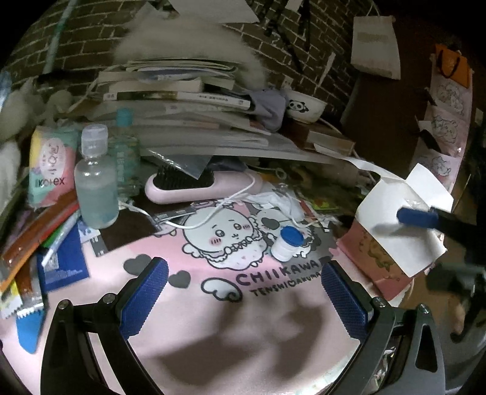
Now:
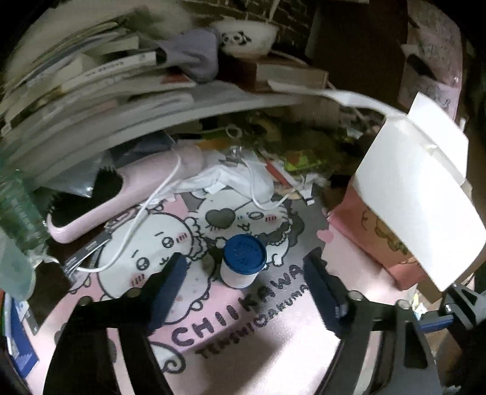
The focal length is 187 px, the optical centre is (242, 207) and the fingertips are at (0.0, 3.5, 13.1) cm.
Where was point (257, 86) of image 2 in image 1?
[306, 145]
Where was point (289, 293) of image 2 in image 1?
[309, 273]
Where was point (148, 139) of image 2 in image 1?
[230, 160]
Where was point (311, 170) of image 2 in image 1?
[330, 212]
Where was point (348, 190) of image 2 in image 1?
[353, 224]
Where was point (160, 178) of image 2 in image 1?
[238, 187]
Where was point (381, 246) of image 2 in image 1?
[370, 264]
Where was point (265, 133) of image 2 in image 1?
[301, 180]
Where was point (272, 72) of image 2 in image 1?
[318, 138]
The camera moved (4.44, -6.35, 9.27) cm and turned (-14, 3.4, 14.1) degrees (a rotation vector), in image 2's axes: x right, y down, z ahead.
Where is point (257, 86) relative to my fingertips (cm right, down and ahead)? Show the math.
In image 1: (306, 145)
Lens distortion: too large to triangulate
Estimated depth ~ 21.3 cm
Right of the camera ~ 2.0 cm
Down from the camera ~ -16.2 cm
From the fingertips = (right, down, depth) - fingertips = (2.0, -16.2, 21.3) - (0.0, 3.5, 13.1) = (2.0, -19.7, 8.2) cm
Would closing now pinch that exact spot? no
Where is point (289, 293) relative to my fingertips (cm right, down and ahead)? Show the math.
In image 1: (309, 273)
Lens distortion: large, but it mostly cancels out here
Corrected for the turn = (309, 273) rotated by (14, -3.4, -14.1) degrees = (302, 209)
Disparity in y = 209 - 293 = -84 px
Pixels from centre = 209 - 207 = 2 px
Depth = (focal length * move down - pixels from centre * move ahead) / disparity = (187 * (-6.35) - 2 * 9.27) / (-84) = (-1187.45 - 18.54) / (-84) = -1205.99 / (-84) = 14.4 cm
Right of the camera ~ 4.0 cm
Down from the camera ~ 7.3 cm
From the fingertips = (right, down, depth) - fingertips = (4.0, 7.3, 14.4) - (0.0, 3.5, 13.1) = (4.0, 3.8, 1.3) cm
Would closing now pinch that exact spot? no
